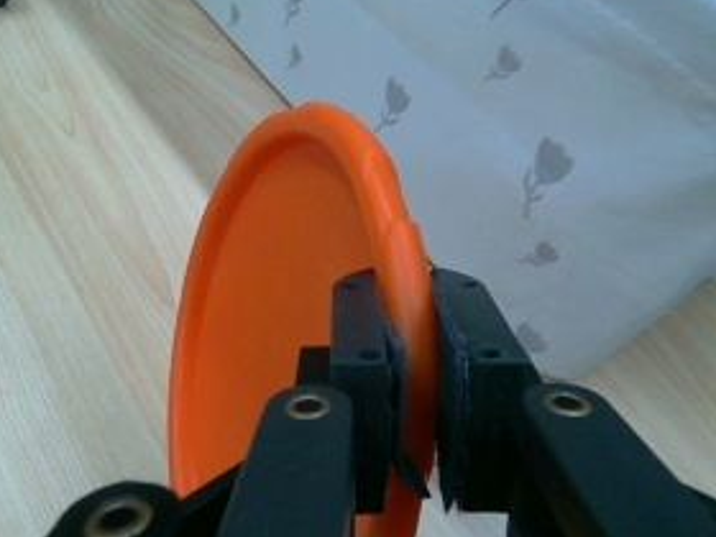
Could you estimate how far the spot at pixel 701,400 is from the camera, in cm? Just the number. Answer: 30.8
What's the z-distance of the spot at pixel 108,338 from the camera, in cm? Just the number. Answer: 28.0
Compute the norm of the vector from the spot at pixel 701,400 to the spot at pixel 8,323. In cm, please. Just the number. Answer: 37.2
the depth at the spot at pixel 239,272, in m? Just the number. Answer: 0.206
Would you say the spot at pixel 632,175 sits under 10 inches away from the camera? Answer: Yep.
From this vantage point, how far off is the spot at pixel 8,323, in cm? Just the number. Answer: 27.8
